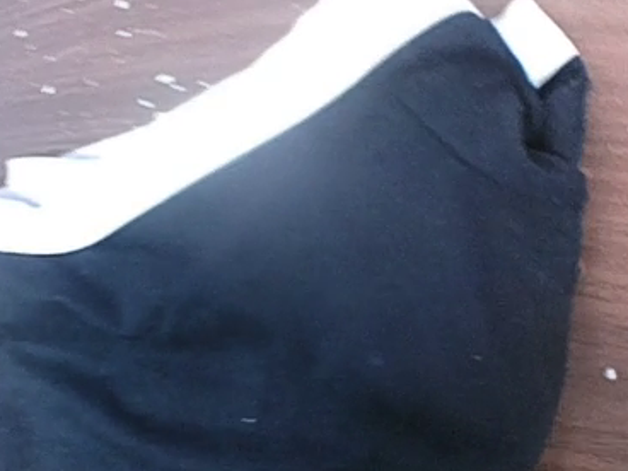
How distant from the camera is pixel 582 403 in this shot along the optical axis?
12.7 centimetres

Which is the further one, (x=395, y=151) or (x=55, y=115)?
(x=55, y=115)

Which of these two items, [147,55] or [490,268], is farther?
[147,55]

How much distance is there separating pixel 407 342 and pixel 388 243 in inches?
0.92

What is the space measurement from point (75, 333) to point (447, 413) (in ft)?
0.353

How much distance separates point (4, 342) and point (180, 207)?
0.258ft

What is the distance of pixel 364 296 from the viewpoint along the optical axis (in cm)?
13.6

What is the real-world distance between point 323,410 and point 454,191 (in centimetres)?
6.1

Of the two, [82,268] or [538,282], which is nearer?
[538,282]

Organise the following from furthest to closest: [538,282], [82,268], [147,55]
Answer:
[147,55], [82,268], [538,282]

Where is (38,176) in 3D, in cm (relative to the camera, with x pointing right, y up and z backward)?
(-9.5, 2.1, -18.6)

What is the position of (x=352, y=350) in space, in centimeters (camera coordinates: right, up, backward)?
(0.9, -2.7, -13.6)

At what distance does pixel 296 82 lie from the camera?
14.0 cm

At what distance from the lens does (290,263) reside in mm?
142

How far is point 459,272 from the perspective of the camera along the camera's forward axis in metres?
0.128

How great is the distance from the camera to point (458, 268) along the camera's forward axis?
128 millimetres

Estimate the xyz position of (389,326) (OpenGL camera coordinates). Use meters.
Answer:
(0.018, -0.021, -0.133)

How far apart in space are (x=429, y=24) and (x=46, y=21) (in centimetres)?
16.5

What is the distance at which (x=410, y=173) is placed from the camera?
0.132 m

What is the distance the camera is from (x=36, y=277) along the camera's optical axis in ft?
0.539

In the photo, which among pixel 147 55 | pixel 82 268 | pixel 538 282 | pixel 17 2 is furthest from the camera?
pixel 17 2

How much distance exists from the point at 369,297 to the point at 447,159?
3.7cm

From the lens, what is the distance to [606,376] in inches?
4.99
